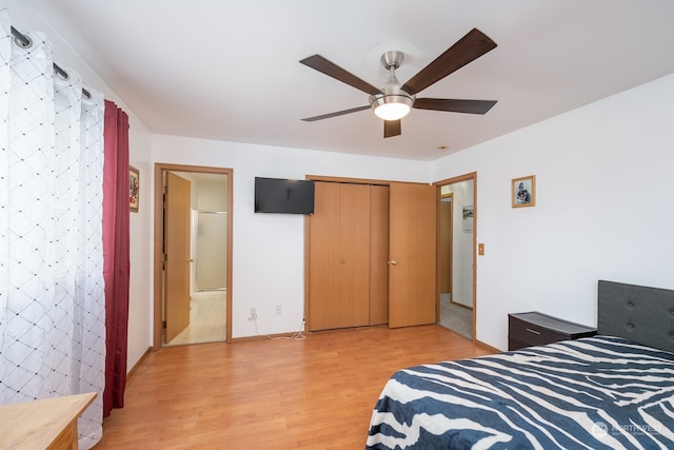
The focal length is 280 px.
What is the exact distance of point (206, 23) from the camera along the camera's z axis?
57.1 inches

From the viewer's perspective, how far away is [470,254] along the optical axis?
5102 millimetres

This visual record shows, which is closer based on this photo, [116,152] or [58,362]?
[58,362]

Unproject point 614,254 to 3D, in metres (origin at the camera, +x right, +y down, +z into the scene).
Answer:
(2.15, 0.23, 2.16)

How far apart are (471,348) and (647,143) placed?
8.17ft

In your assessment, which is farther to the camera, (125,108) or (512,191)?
(512,191)

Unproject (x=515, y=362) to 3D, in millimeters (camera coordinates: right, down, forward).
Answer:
(1076, 825, 1682)

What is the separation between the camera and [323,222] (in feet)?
12.6

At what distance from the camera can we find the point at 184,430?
1887mm

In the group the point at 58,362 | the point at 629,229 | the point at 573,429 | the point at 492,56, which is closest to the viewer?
the point at 573,429

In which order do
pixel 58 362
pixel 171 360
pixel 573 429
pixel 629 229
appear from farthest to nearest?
pixel 171 360, pixel 629 229, pixel 58 362, pixel 573 429

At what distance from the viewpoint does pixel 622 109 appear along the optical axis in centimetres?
211

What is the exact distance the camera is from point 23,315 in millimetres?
1177

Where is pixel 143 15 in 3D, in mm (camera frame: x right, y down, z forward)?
(-964, -1045, 1392)

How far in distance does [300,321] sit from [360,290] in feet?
3.10

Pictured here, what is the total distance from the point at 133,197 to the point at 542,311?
4.03m

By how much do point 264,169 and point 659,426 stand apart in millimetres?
3629

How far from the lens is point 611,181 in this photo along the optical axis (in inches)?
86.0

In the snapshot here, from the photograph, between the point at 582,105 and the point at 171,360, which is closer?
the point at 582,105

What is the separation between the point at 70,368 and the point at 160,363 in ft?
5.25

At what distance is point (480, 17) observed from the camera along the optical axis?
1.37 m

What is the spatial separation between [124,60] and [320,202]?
245 centimetres

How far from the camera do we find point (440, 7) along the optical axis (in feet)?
4.31
